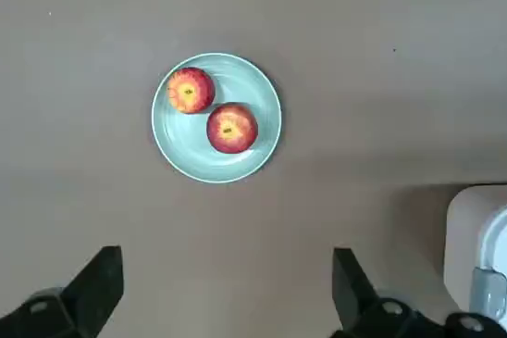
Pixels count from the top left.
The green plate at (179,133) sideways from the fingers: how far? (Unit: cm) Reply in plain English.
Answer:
Just about 10.8 cm left.
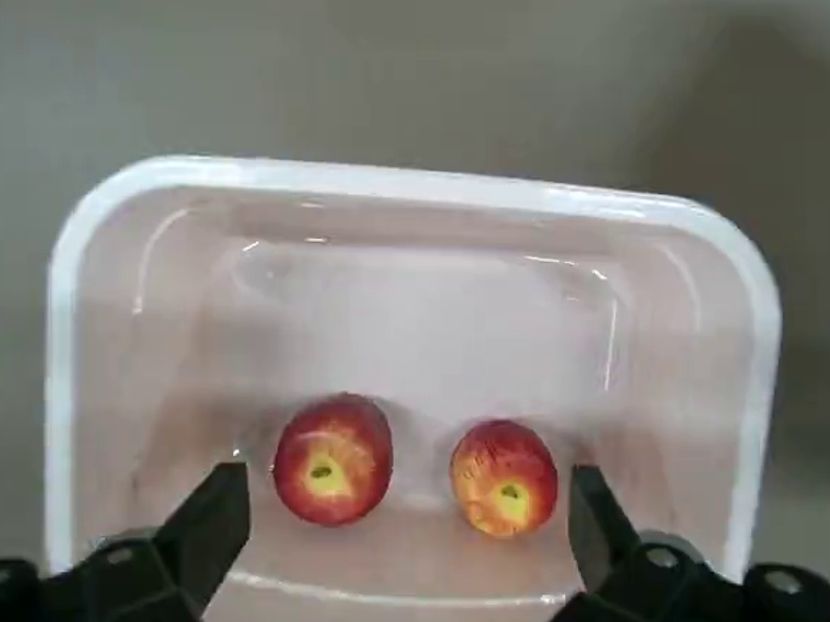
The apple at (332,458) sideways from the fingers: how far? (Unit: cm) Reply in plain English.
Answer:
Just about 5.8 cm left.
